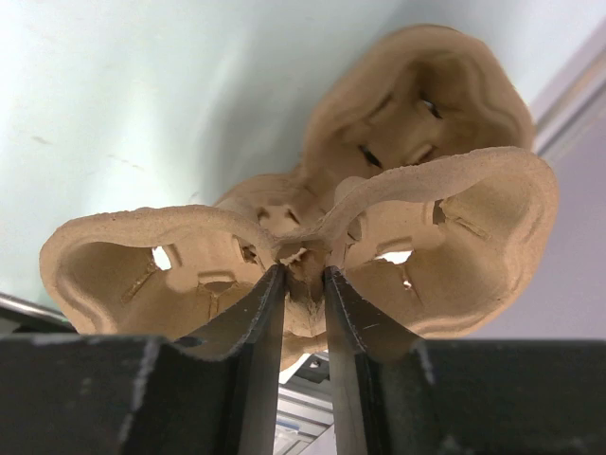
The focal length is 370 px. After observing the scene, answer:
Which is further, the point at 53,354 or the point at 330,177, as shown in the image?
the point at 330,177

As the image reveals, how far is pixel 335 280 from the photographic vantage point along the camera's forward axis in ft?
0.394

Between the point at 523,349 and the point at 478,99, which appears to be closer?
the point at 523,349

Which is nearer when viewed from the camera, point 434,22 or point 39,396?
point 39,396

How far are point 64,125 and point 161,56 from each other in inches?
3.23

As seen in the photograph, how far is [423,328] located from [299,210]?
83 mm

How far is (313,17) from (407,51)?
0.073 metres

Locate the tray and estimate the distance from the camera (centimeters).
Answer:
(426,190), 13.3 centimeters

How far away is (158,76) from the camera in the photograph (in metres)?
0.221

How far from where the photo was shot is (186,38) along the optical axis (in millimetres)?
210

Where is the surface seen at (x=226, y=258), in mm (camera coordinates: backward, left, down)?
(-191, 41, 14)

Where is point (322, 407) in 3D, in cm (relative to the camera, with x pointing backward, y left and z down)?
(-42.0, -1.7, 20.1)

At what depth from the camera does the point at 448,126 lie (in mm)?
198

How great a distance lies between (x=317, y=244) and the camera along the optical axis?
13.9 cm

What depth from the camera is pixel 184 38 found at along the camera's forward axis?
0.690ft

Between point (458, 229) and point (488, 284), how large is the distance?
0.100ft

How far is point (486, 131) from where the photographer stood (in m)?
0.175

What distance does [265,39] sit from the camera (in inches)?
8.32
